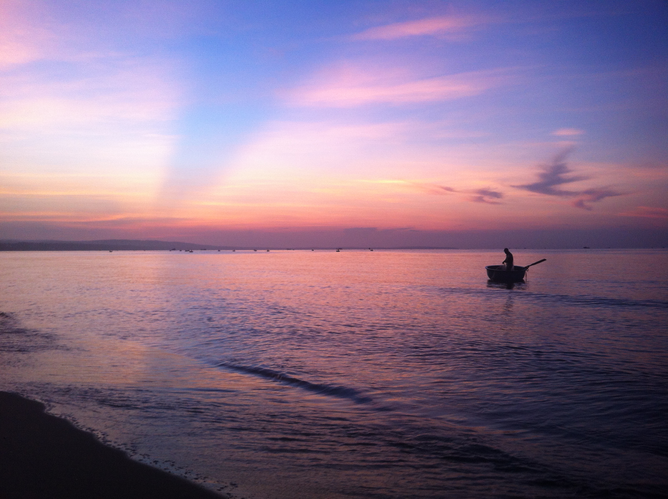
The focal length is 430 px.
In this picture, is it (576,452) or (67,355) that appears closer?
(576,452)

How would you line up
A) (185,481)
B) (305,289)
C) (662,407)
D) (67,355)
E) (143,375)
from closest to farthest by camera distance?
(185,481) → (662,407) → (143,375) → (67,355) → (305,289)

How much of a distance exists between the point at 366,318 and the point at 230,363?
9.54 m

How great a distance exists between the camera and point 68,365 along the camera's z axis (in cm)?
1141

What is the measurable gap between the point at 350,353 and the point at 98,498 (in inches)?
355

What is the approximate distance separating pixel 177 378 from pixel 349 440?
5.39 m

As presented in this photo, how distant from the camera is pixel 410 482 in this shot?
546 cm

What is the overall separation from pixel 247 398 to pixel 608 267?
7376 cm

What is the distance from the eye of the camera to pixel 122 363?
1179cm

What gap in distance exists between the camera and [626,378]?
34.4 ft

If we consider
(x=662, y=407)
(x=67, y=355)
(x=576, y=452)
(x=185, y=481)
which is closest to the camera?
(x=185, y=481)

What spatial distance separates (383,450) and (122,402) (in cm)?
521

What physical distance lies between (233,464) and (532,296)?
97.5 feet

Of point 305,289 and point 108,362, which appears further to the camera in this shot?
point 305,289

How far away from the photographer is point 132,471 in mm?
5508

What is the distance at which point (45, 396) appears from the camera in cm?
867

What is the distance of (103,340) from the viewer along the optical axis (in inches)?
593

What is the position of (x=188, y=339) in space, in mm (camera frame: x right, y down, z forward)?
(-5193, 3230, 15477)

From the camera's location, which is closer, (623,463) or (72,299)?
(623,463)

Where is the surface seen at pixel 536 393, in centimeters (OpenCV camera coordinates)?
(436, 311, 933)

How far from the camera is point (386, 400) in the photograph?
8.80m

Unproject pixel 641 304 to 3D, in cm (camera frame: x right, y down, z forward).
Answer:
(1812, 324, 2547)

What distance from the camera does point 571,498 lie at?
5.14m
